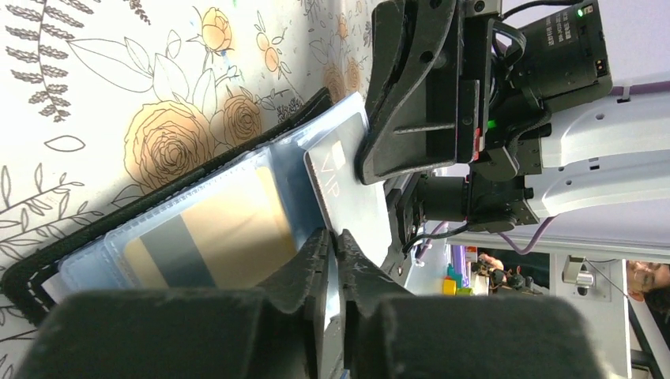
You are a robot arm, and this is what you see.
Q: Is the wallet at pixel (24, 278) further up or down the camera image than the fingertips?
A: Down.
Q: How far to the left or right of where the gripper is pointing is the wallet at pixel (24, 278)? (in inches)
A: Left 3.0 in.
